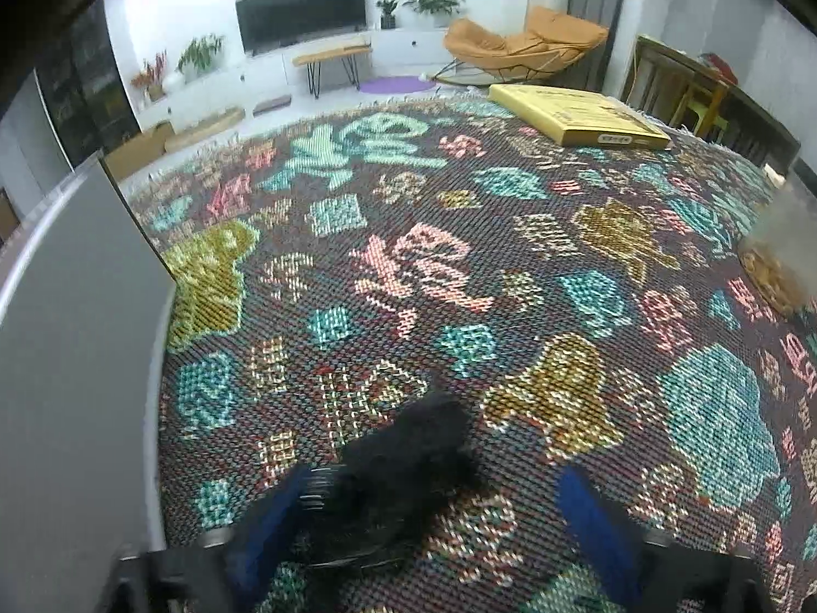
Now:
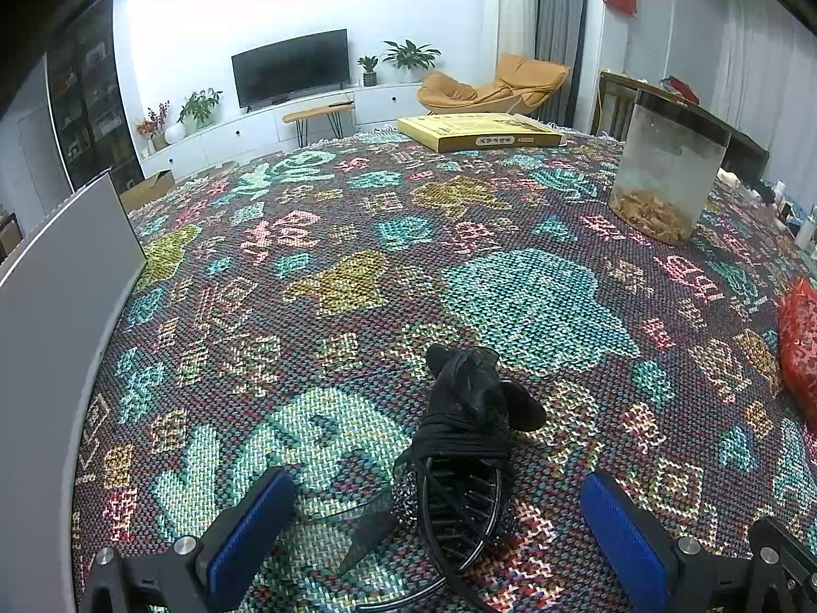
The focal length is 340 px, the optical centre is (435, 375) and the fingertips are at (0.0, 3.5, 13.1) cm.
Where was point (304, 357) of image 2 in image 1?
[549, 526]
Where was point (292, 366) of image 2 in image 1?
[538, 541]
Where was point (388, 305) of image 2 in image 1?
[624, 443]
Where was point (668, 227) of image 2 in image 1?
[788, 300]
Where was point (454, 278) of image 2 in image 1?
[670, 395]
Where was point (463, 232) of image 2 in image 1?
[655, 310]
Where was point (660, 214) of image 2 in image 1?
[780, 281]
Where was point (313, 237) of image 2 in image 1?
[478, 289]
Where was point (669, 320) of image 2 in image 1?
[793, 425]
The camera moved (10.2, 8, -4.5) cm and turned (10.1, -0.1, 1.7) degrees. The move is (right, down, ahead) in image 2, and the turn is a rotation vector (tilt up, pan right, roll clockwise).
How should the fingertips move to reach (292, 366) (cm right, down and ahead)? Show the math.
Match in image 1: (538, 541)
Lens distortion: too large to triangulate
Depth by eye ≈ 14.1 cm
Right of the camera ≈ -6.3 cm
Down from the camera ≈ -0.4 cm
From the fingertips = (right, down, depth) − fingertips = (-6.3, -0.4, 14.1) − (0.0, 3.5, 13.1) = (-6.3, -3.9, 1.0) cm
Would the fingertips close on that exact spot? no
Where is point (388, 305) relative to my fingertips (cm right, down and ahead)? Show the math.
Match in image 1: (624, 443)
Lens distortion: too large to triangulate
Depth by eye ≈ 16.1 cm
Right of the camera = (x − centre x) × depth / focal length = (388 − 435) × 16.1 / 340 = -2.2 cm
Down from the camera = (y − centre y) × depth / focal length = (305 − 375) × 16.1 / 340 = -3.3 cm
From the fingertips = (right, down, depth) − fingertips = (-2.2, -3.3, 16.1) − (0.0, 3.5, 13.1) = (-2.2, -6.8, 3.0) cm
Would the fingertips close on that exact spot? no
